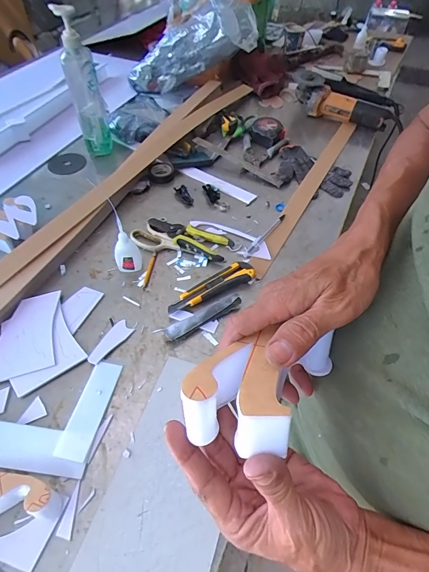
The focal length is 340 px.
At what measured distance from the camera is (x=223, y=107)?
0.96 m

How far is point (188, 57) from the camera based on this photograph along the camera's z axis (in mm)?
982

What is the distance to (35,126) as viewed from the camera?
0.86 meters

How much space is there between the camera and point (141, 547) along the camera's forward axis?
0.36m

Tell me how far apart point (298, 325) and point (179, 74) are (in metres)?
1.03

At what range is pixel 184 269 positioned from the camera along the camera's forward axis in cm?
61.7

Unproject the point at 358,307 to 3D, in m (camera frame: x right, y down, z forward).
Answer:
(0.101, 0.015, 0.236)

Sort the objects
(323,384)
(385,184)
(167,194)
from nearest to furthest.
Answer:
(323,384), (385,184), (167,194)

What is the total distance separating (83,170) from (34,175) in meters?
0.11

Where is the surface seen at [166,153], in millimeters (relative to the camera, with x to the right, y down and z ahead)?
(-114, -313, 793)

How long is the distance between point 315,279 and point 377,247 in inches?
2.61

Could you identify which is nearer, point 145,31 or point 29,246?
point 29,246

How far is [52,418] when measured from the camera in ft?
1.48

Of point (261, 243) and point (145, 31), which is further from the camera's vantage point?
point (145, 31)

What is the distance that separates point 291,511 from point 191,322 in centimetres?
33.9

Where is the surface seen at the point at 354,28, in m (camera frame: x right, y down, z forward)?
(0.626, -1.151, 1.502)

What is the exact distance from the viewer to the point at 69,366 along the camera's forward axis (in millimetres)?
488

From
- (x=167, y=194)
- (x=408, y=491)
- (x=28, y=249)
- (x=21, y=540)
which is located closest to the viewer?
(x=408, y=491)

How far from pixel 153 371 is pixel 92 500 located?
0.17 m

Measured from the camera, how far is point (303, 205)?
736 mm

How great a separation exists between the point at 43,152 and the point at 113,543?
0.88m

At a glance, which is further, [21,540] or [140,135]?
[140,135]

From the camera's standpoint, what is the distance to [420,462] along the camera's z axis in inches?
8.96
